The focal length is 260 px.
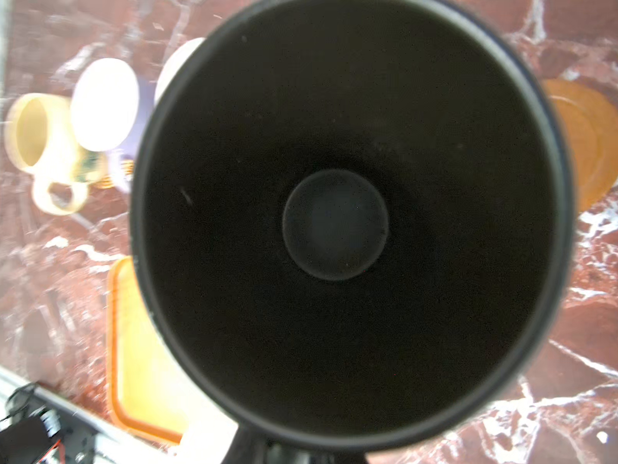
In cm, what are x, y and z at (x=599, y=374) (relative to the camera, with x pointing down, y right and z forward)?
(10.4, 22.8, 22.3)

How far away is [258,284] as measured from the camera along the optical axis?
0.340 feet

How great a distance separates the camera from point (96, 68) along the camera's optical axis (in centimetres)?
26.0

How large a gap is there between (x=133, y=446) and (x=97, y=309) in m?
0.191

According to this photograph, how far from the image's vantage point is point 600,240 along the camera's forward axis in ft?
0.738

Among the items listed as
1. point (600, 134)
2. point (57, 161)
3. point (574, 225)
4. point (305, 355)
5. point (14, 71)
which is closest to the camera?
point (574, 225)

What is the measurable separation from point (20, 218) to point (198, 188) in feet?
1.991

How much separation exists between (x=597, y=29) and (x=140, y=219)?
0.352 m

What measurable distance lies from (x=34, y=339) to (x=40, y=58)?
1.521 feet

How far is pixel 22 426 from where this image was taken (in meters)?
0.350

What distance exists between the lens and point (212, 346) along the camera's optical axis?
67 mm

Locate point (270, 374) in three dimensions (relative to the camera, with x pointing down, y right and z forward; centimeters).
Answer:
(3.7, -1.1, 7.1)

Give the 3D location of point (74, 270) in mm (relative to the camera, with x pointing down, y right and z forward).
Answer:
(57, -377, 393)

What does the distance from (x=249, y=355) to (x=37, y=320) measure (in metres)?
0.580

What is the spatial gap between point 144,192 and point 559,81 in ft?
1.027

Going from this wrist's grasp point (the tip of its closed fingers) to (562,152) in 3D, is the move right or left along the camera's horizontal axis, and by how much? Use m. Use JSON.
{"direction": "right", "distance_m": 0.055}

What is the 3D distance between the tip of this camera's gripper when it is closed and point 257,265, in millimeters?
44

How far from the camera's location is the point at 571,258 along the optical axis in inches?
2.07

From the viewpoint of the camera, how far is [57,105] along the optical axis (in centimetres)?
28.3

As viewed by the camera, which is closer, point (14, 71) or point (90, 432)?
point (90, 432)

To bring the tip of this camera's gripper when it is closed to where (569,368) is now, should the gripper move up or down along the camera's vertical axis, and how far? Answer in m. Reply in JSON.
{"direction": "down", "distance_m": 0.052}

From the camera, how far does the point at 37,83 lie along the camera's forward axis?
1.414 feet

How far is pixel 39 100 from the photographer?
0.948ft

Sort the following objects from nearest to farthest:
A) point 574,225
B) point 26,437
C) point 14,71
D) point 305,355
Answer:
1. point 574,225
2. point 305,355
3. point 26,437
4. point 14,71

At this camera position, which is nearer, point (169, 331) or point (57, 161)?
point (169, 331)

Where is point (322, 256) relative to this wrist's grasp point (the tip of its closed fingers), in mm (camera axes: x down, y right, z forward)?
(-38, 15, 55)
